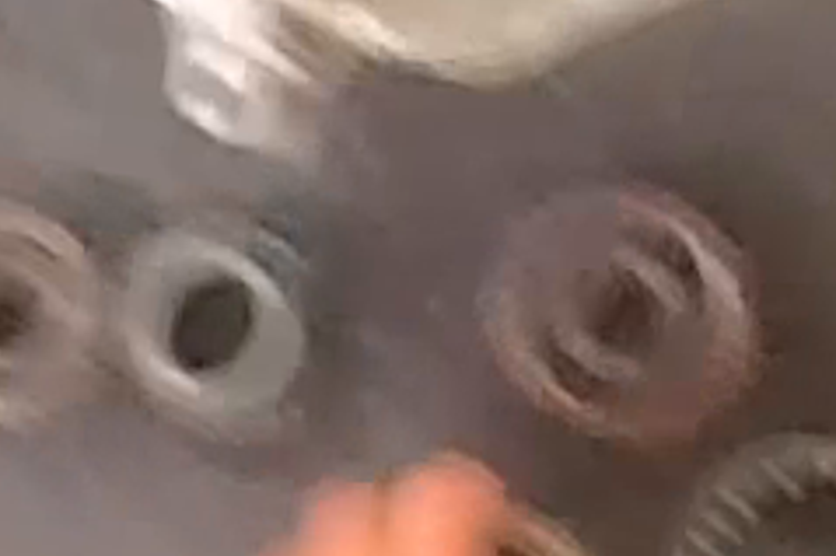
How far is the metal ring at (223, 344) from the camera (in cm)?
58.6
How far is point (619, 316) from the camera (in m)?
0.573
